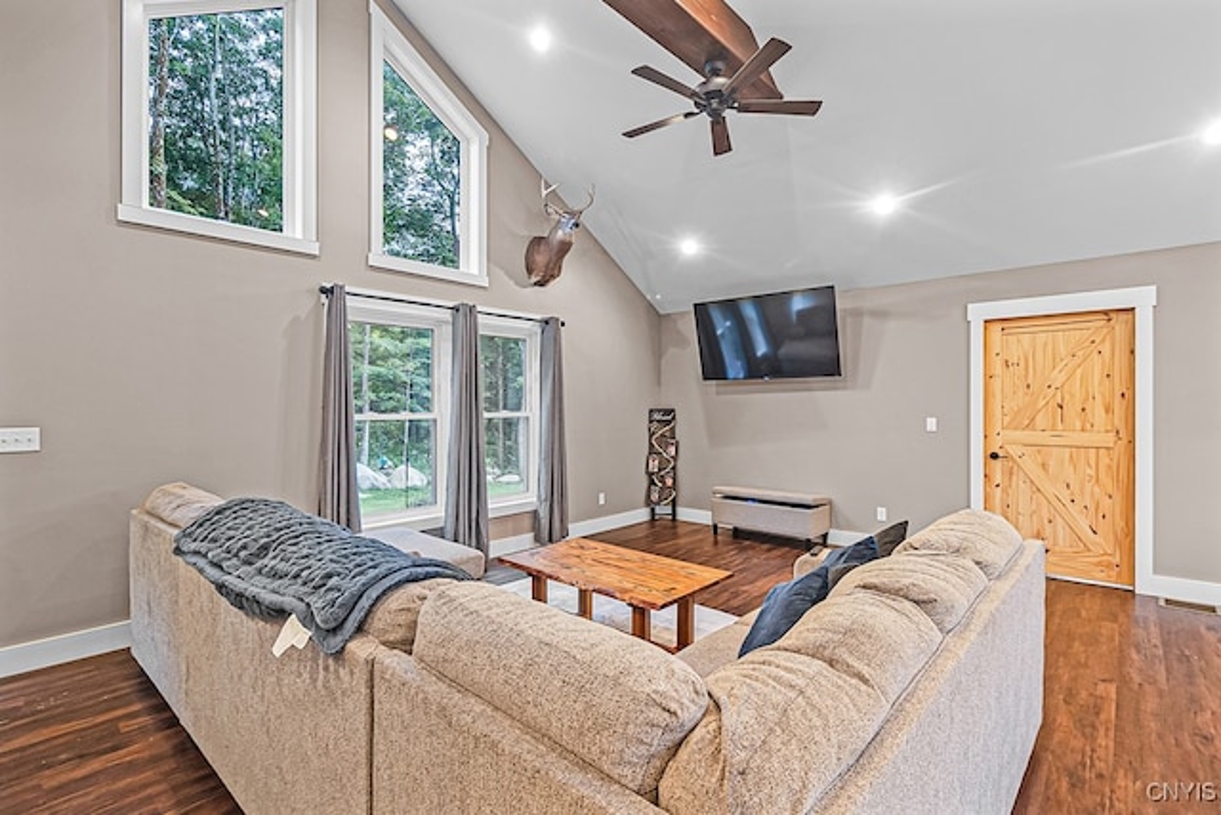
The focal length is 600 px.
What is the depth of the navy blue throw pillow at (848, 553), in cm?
192.2
